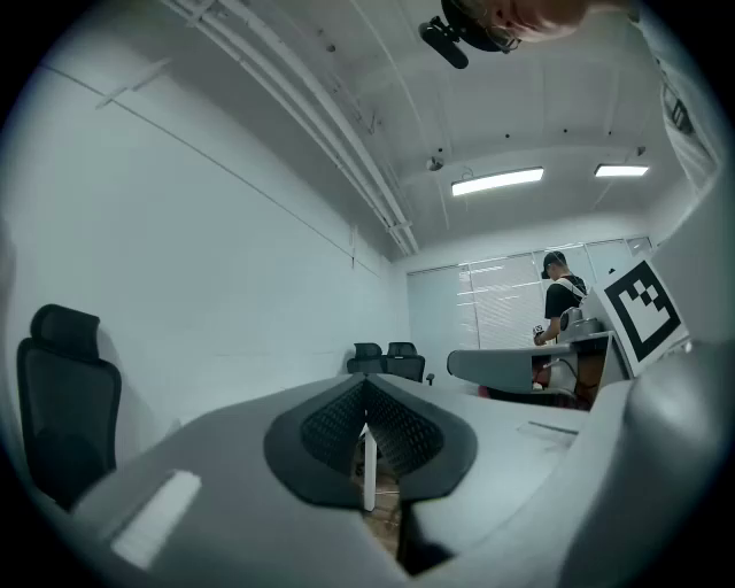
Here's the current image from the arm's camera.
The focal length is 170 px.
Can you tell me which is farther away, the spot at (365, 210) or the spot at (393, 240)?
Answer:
the spot at (393, 240)
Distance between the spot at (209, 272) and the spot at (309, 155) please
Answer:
approx. 1.61 metres
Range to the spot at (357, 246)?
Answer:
approx. 2.24 metres
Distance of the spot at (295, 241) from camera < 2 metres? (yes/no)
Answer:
yes
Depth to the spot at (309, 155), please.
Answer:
approx. 1.54 metres
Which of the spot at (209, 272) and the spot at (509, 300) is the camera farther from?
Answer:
the spot at (509, 300)
